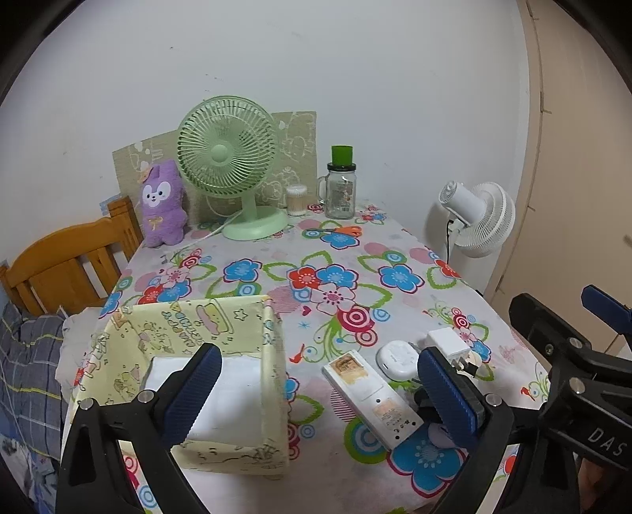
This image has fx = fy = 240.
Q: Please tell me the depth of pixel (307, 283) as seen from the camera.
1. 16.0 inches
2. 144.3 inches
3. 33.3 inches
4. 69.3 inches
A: 1. 16.0 inches
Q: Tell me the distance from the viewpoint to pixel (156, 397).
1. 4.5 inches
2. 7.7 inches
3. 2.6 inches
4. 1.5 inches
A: 3. 2.6 inches
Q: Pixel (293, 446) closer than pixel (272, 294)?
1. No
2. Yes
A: 2. Yes
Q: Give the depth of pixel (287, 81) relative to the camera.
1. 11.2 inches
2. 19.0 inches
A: 2. 19.0 inches
